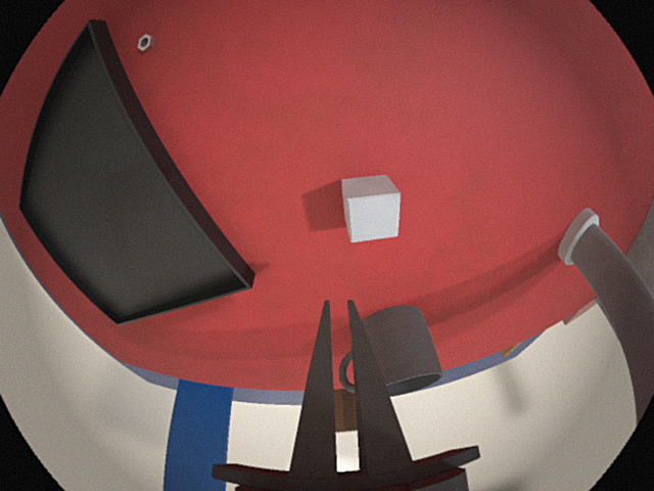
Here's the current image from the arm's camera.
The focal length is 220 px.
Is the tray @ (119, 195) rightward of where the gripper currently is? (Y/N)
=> N
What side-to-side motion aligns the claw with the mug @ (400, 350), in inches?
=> 2.4 in to the right
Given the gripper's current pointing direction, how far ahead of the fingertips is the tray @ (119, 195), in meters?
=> 0.050 m
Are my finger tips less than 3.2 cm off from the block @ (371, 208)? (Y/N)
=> N
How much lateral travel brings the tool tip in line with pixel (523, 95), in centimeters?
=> 13.7 cm to the right
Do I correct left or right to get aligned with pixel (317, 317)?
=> Left
